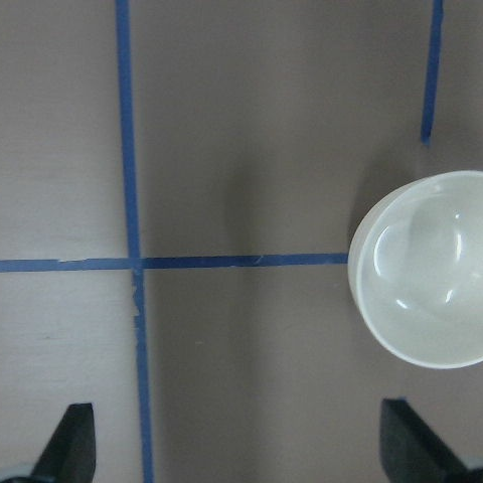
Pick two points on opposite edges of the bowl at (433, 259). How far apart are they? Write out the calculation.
True size ≈ 14.4 cm
Edges: (432, 176), (432, 367)
Size in the image = 367 - 176 = 191 px
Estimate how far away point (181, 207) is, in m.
0.381
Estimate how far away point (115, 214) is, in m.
0.378
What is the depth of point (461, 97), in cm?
38.0
